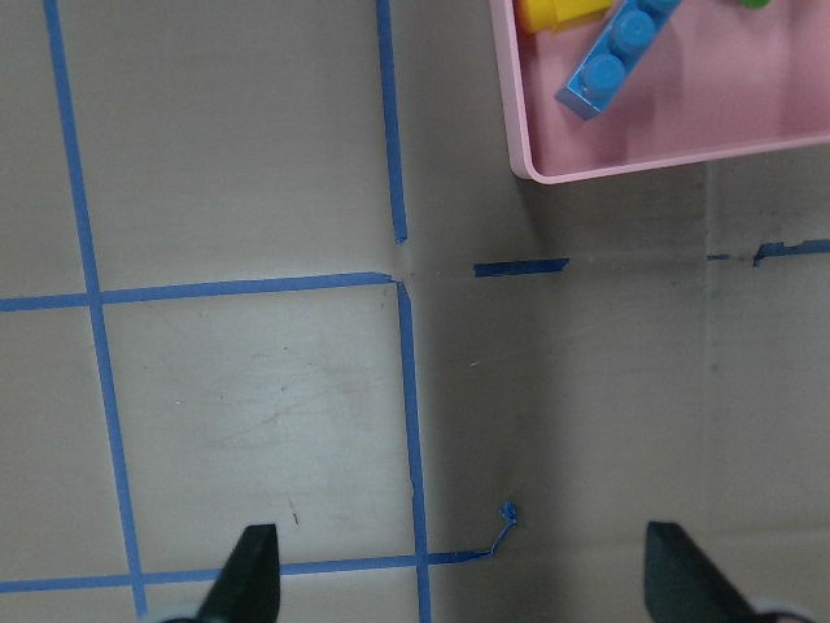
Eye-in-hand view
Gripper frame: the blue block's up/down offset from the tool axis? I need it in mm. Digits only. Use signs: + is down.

-182

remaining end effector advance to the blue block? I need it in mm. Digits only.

250

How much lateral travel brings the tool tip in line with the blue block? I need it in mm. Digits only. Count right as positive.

102

